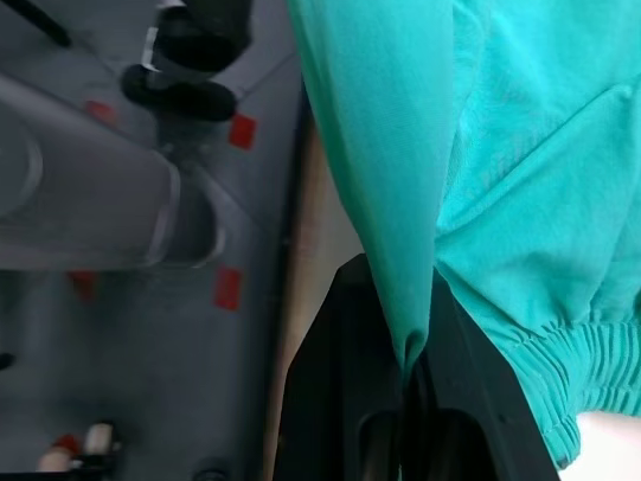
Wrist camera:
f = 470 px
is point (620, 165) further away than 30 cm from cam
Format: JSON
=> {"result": false}
